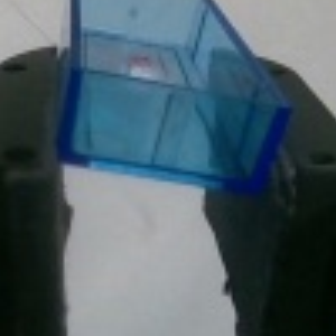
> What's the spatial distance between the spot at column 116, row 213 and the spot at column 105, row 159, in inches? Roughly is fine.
4
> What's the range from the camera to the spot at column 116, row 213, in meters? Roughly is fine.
0.20
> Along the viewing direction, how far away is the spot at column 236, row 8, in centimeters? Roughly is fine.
24
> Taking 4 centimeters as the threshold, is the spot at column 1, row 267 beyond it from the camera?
Yes
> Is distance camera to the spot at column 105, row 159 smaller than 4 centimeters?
No
